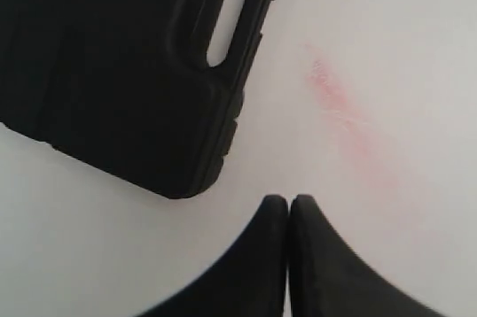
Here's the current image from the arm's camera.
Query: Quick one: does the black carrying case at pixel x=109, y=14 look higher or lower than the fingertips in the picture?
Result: higher
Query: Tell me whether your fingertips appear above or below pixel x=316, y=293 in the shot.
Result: above
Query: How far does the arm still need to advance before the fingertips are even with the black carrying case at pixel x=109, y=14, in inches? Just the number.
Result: 7.2
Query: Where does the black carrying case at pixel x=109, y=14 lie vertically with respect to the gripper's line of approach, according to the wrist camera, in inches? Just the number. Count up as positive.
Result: 1.7
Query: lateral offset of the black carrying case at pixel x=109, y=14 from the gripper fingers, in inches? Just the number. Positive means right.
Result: -4.3
